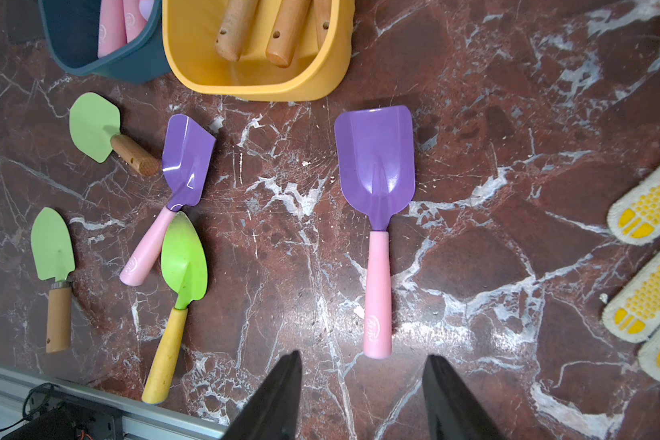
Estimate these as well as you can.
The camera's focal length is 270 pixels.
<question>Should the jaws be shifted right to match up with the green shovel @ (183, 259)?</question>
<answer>Nope</answer>
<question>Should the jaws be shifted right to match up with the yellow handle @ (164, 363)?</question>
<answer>Nope</answer>
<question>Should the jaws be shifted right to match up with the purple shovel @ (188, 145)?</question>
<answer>Nope</answer>
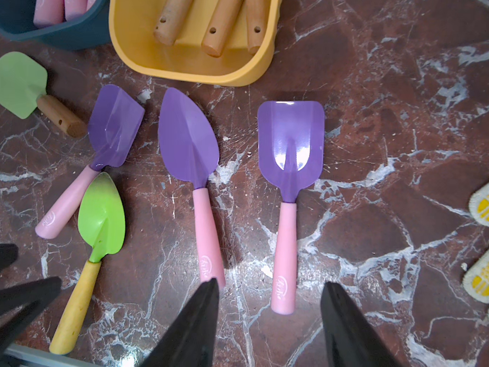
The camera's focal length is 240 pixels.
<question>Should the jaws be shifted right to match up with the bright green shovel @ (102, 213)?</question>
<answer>Nope</answer>
